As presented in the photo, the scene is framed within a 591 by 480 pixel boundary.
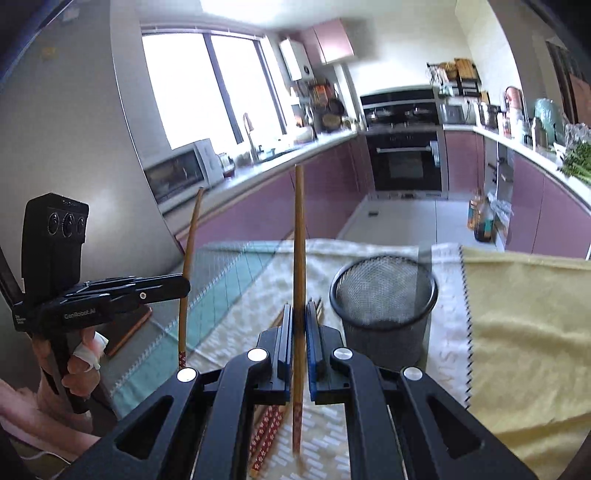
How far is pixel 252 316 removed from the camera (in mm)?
325

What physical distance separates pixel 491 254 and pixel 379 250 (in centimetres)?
19.7

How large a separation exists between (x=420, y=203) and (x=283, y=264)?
2167 mm

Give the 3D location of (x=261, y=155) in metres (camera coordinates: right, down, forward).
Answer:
(-0.277, -0.780, 1.638)

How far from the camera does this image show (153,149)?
1.003 meters

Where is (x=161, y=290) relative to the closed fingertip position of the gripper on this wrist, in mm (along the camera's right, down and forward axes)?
(-102, -10, 18)

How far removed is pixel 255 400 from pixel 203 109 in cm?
187.1

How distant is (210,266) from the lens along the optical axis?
1.626ft

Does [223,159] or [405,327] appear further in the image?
[223,159]

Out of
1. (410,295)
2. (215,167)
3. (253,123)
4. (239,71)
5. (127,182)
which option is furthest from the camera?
(239,71)

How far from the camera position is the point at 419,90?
1.720m

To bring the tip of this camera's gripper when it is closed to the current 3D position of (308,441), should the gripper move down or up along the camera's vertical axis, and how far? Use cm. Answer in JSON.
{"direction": "down", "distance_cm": 13.3}

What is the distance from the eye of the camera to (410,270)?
0.607 feet

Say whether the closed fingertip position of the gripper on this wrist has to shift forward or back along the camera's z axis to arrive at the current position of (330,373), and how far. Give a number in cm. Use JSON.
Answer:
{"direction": "back", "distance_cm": 5.6}

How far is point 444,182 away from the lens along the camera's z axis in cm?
187.5

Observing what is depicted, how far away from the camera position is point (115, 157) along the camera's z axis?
400 mm

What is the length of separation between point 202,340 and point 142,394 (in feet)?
0.445

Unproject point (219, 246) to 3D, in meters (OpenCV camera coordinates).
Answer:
(-0.204, -0.025, 0.575)

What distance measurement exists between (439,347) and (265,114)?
2.405 metres

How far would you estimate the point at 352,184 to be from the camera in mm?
2061

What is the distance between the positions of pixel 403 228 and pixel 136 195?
186.0 centimetres

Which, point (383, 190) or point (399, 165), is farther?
point (383, 190)

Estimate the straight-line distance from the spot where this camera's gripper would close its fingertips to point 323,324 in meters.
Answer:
0.160

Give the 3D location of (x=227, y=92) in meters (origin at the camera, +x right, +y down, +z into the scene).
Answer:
(-0.592, -1.395, 1.501)

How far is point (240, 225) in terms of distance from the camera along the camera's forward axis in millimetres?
914

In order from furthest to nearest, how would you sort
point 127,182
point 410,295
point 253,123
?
point 253,123 > point 127,182 > point 410,295
